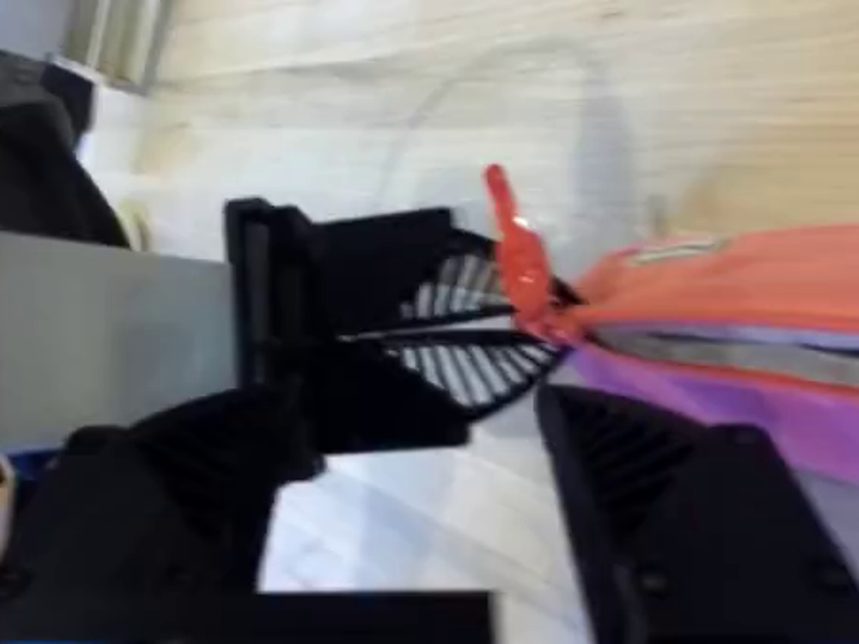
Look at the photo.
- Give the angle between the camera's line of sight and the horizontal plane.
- about 48 degrees
